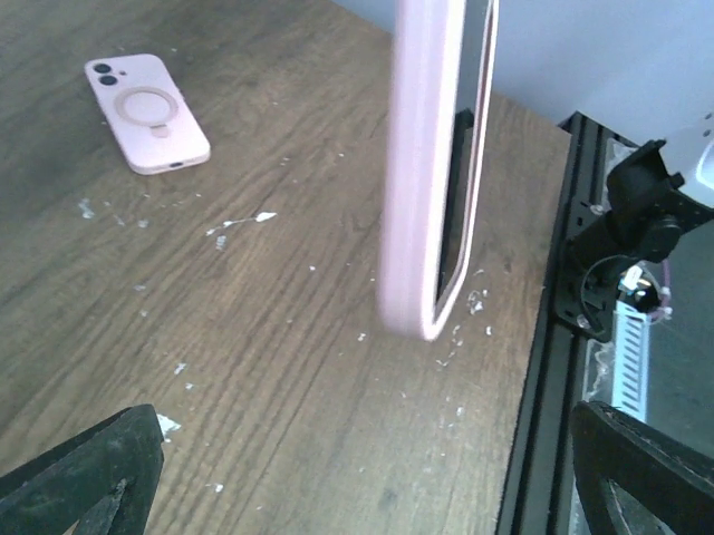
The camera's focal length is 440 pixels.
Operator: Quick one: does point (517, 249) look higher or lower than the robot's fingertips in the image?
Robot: higher
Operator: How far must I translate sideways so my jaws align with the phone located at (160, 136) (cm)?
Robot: left 19.4cm
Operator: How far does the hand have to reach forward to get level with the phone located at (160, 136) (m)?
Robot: 0.361m
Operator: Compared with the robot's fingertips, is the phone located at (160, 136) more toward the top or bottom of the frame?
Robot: top
